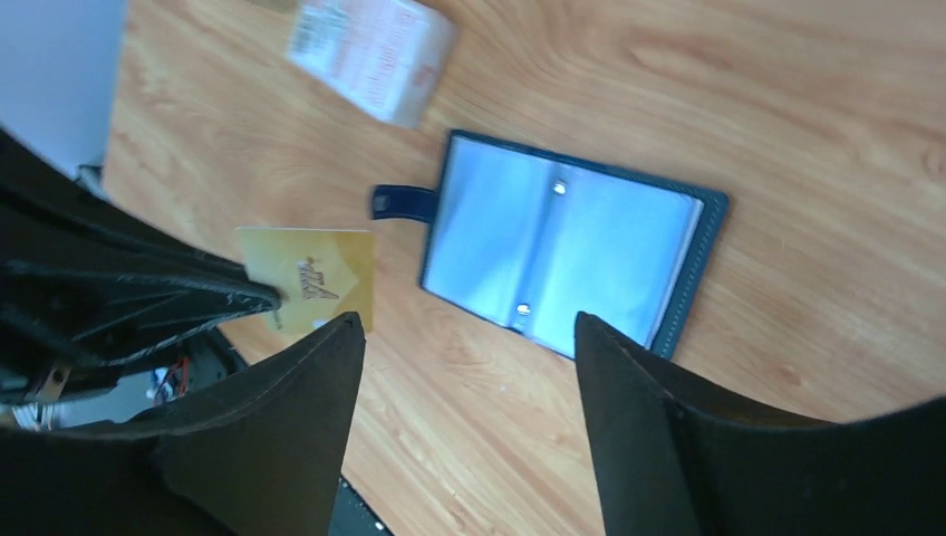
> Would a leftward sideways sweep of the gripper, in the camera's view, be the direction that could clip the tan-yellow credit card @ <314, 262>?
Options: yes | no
yes
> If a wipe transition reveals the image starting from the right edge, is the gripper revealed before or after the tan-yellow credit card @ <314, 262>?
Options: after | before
before
